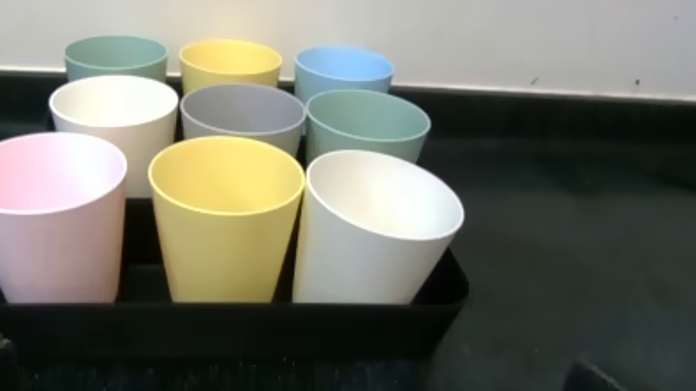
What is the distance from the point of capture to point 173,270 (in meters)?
0.268

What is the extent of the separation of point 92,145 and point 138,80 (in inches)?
3.65

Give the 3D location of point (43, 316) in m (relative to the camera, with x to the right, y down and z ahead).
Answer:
(-0.136, 0.054, 0.236)

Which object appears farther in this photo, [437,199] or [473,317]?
[473,317]

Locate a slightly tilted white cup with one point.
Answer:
(374,231)

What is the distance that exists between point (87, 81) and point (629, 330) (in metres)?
0.359

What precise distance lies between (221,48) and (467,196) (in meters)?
0.222

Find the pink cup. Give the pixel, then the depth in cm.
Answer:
(43, 217), 21.8 cm

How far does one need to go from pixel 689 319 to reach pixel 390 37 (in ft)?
0.955

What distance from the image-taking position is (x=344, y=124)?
385 mm

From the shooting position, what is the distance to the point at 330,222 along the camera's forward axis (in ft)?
0.829

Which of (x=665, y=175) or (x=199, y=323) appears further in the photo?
(x=665, y=175)

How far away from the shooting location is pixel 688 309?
0.388m

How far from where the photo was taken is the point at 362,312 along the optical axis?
27.5 centimetres

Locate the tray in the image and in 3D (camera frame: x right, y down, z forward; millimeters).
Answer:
[201, 321], at (-68, 59, 258)

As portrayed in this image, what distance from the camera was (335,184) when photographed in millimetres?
302

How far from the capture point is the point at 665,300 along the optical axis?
39.2 centimetres

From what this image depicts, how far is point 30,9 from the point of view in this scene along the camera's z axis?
0.423 metres

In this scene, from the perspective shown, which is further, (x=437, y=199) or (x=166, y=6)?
(x=166, y=6)

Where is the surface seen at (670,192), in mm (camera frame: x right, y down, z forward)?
(267, -2, 526)
